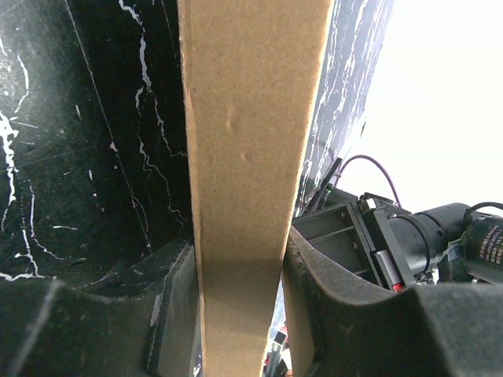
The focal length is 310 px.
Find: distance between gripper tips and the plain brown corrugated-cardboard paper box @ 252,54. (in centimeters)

Something like 9.4 cm.

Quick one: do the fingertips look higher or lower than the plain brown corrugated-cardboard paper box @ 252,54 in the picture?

The fingertips are lower in the picture.

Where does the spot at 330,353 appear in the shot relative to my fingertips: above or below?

The spot at 330,353 appears below the fingertips in the shot.

